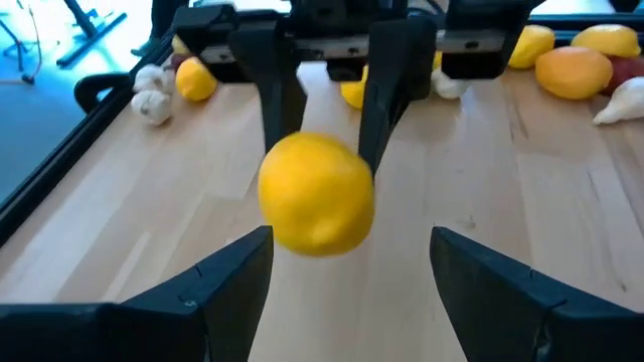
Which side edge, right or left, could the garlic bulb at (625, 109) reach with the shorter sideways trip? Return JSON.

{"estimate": "right"}

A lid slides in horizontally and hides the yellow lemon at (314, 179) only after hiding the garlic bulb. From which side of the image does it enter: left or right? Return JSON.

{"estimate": "right"}

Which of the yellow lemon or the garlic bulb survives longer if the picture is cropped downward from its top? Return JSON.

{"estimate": "the yellow lemon"}

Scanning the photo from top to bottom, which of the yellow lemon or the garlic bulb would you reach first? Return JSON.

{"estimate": "the garlic bulb"}

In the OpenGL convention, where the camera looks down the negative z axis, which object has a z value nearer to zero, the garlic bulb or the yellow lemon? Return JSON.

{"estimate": "the yellow lemon"}

